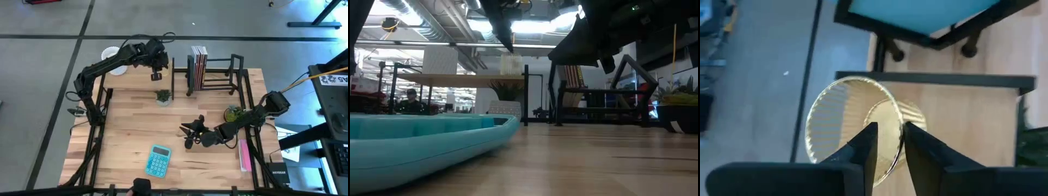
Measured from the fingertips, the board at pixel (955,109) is 11.7 cm away.
